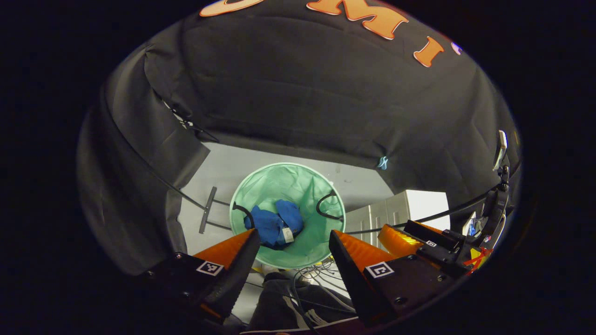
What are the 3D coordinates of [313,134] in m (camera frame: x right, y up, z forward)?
(0.088, 0.235, 0.875)

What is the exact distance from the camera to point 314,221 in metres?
0.593

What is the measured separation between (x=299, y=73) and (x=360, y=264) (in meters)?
0.683

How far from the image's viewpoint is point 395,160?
1003 mm

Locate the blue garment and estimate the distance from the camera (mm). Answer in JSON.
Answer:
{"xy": [274, 225], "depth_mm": 638}

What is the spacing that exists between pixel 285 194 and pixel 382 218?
47.0cm

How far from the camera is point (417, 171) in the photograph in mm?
900

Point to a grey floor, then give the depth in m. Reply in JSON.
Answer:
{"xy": [223, 167], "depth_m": 0.895}

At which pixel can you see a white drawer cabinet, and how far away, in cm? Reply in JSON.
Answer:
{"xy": [409, 209], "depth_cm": 41.8}

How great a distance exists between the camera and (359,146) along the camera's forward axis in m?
0.986

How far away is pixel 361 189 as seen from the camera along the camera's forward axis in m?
1.078

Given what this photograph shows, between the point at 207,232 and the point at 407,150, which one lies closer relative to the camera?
the point at 207,232

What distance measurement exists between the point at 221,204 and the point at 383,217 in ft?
2.808

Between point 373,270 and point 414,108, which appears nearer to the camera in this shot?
point 373,270

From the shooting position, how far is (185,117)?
674 millimetres

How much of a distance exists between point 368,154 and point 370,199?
0.403 m

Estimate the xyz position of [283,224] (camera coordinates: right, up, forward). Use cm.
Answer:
(-7.3, -30.8, 66.5)

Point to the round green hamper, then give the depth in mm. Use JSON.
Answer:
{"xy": [298, 184], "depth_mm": 621}

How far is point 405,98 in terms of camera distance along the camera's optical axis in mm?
540

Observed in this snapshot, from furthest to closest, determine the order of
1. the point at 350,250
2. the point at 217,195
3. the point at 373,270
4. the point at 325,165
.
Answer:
the point at 325,165, the point at 217,195, the point at 350,250, the point at 373,270

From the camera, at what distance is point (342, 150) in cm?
102.5
